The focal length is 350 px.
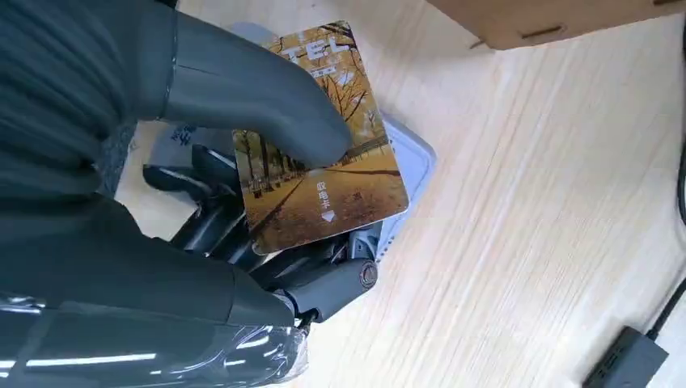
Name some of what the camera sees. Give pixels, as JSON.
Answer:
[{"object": "card", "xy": [339, 194]}]

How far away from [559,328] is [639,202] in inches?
4.77

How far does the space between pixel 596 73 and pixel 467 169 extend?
114 millimetres

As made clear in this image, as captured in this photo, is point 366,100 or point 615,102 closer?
point 366,100

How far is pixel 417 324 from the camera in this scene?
240 millimetres

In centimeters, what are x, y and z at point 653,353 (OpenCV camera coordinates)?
(28.1, 14.3, 31.5)

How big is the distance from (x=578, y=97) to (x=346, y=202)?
0.205 metres

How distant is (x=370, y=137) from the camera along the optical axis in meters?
0.124

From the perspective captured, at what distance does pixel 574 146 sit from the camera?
24.4 cm

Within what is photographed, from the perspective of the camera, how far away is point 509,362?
0.281 meters

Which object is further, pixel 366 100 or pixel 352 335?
pixel 352 335

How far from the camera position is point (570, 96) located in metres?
0.232

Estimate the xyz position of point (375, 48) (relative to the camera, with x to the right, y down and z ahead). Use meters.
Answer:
(0.017, -0.079, 0.186)

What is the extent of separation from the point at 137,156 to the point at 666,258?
419 millimetres

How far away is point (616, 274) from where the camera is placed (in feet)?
0.964

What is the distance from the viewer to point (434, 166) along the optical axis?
19.6cm

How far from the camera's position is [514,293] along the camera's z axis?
0.262 metres
